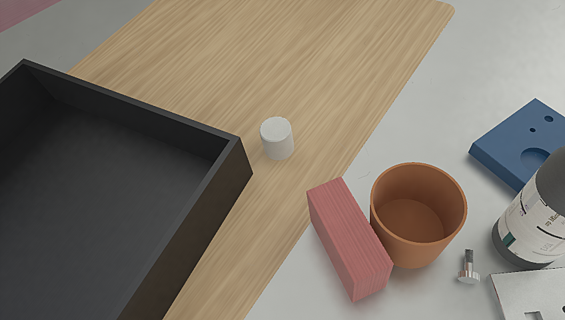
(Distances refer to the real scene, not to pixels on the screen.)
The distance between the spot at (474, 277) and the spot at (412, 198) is 7.3 cm.
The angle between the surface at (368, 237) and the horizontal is 0°.
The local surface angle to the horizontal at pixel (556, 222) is 90°.
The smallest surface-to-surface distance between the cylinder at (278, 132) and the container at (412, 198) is 9.2 cm.
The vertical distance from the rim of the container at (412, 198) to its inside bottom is 4.9 cm.
